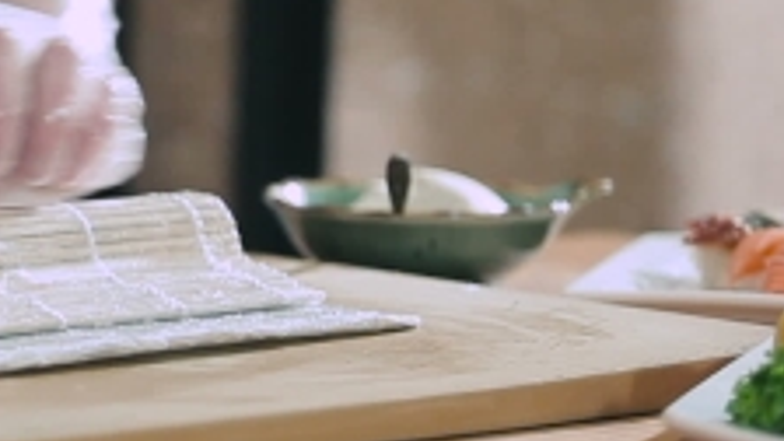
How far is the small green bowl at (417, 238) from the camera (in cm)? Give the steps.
Edges: (264, 194), (611, 194)
True size ≈ 13.7 cm
Apparent size = 611 − 264 = 347 px
Focal length ≈ 5230 px
Depth = focal length × true size / apparent size = 5230 × 13.7 / 347 = 206.5 cm
